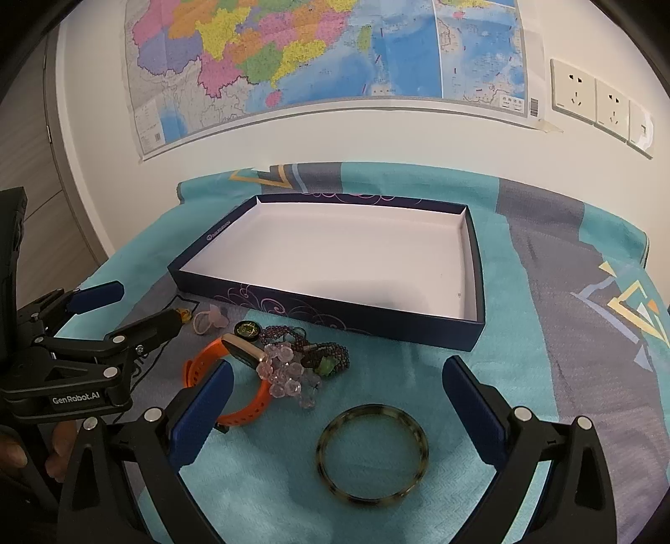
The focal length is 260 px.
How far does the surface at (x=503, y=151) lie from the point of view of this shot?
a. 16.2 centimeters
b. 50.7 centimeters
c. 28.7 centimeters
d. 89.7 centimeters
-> c. 28.7 centimeters
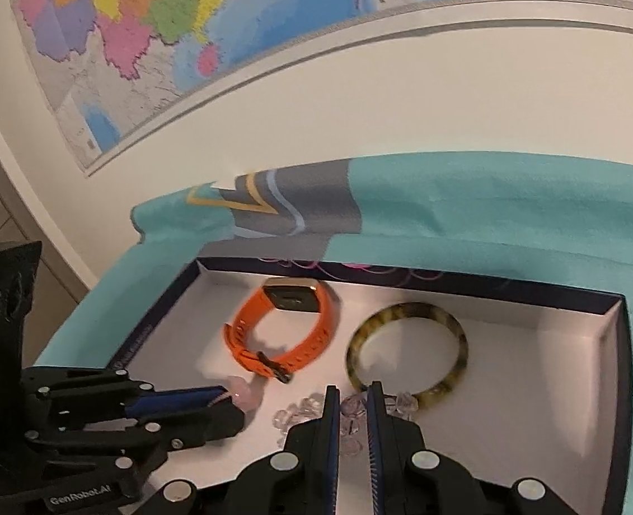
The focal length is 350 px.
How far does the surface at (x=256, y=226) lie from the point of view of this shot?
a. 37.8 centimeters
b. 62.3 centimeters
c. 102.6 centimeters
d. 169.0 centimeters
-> a. 37.8 centimeters
